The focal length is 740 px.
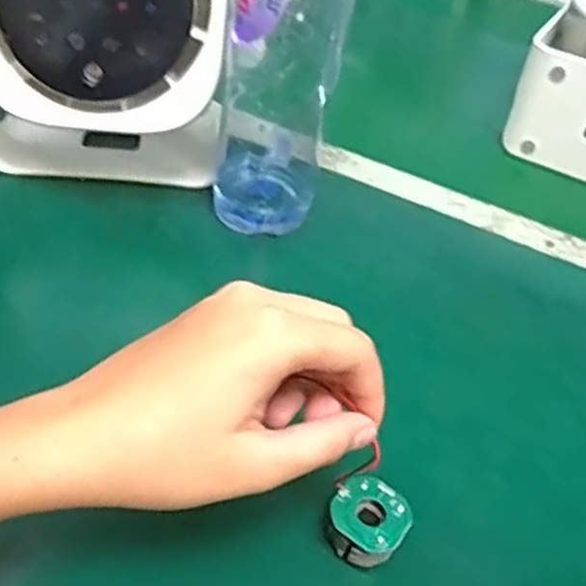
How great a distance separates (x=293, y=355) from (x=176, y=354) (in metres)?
0.04

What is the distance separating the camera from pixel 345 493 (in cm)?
30.7

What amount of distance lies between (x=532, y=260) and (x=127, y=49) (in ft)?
0.90

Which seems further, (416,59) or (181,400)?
(416,59)

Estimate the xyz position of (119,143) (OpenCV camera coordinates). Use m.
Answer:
(-0.121, -0.104, 0.500)

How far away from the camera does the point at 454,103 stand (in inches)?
36.35

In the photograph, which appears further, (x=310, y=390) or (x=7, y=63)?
(x=7, y=63)

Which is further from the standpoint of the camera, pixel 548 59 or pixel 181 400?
pixel 548 59

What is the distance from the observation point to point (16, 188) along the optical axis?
1.525ft

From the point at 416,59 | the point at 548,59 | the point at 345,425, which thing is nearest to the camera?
the point at 345,425

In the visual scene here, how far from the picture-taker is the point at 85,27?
0.38 metres

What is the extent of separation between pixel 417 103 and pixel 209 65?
0.58 meters

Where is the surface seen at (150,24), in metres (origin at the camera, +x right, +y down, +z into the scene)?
(-0.077, -0.144, 0.386)

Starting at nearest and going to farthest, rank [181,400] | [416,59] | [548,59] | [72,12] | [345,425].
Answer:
[181,400]
[345,425]
[72,12]
[548,59]
[416,59]

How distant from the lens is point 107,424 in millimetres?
229

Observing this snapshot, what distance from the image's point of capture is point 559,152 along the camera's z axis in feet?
1.81

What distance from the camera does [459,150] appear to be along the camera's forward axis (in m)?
0.94

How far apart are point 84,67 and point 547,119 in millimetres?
332

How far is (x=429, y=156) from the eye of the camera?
0.95 meters

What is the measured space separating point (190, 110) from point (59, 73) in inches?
2.95

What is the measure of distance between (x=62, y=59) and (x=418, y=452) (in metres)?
0.28

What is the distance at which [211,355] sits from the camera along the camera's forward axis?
0.781ft

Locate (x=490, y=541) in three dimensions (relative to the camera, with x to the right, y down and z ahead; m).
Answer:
(0.083, 0.105, 0.322)
